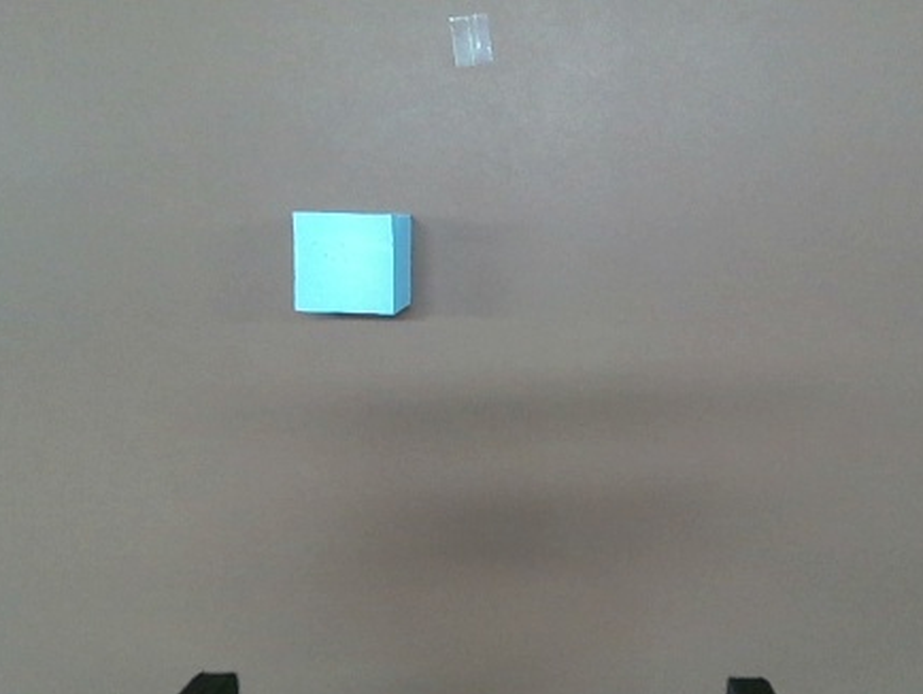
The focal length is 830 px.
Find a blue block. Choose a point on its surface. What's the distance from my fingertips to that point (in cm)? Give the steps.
Where the fingertips would meet: pixel (486, 693), depth ≈ 16.4 cm
Blue block: pixel (354, 256), depth ≈ 50.4 cm
Forward = object depth - fingertip depth = 50.4 - 16.4 = 34.0 cm
Right of the fingertips ≈ -10.2 cm
Down from the fingertips ≈ -13.9 cm
Total distance = √(forward² + right² + down²) = √(34.0² + (-10.2)² + (-13.9)²) = 38.1 cm
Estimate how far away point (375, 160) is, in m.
0.540
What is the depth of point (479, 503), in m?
0.592
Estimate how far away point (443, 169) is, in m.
0.540
